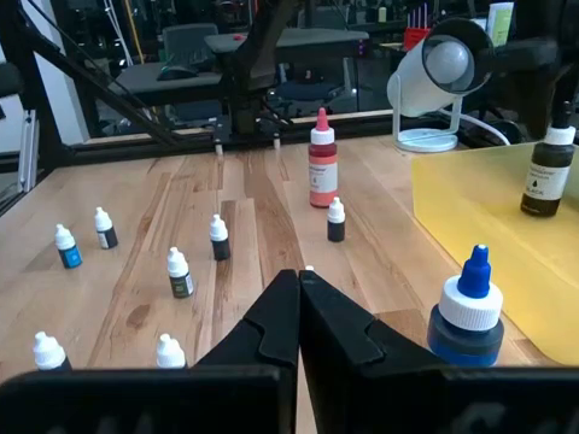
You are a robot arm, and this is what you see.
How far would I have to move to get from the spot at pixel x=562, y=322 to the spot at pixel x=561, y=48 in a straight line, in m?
They're about 0.257 m apart.

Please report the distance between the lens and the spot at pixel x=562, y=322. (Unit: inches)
Its depth is about 10.1 in.

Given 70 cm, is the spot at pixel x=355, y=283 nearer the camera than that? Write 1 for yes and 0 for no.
1

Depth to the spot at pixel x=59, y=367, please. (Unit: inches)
That's 10.0 in.

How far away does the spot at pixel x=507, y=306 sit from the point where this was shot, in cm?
It's 31.5 cm away.

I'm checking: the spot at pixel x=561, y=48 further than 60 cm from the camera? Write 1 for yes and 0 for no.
0

